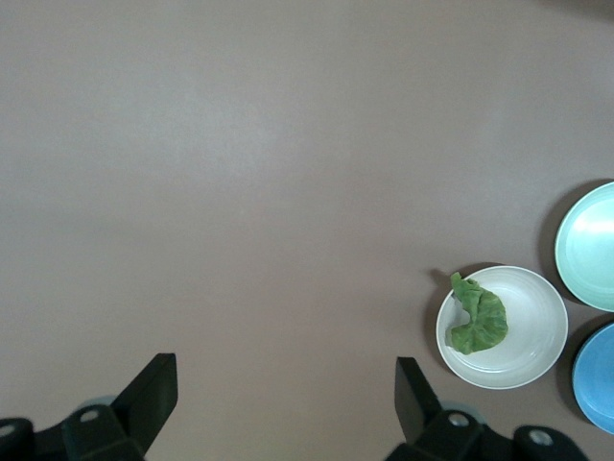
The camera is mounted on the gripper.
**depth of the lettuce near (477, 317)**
56.8 cm

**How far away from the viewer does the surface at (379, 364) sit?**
60.6 cm

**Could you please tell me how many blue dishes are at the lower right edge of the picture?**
There is one blue dish there.

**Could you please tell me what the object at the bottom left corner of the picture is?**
It is a black gripper finger.

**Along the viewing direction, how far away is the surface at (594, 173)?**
55.1 cm

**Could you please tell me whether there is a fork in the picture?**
No, there isn't.

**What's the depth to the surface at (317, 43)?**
55.3 cm

